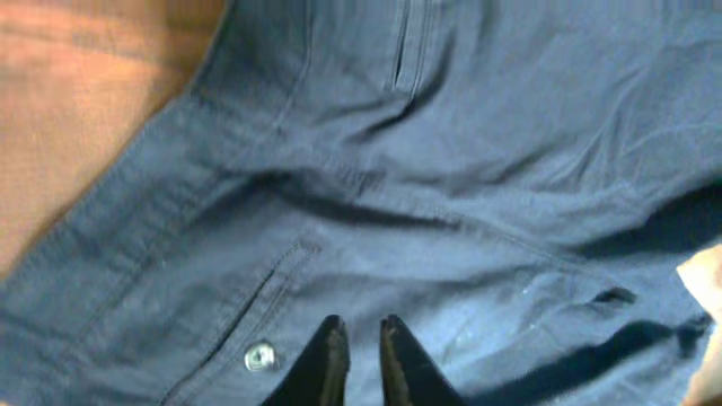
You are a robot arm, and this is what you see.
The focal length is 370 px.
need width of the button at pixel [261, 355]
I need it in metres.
About 0.019 metres.
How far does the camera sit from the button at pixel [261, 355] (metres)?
About 0.222 metres.
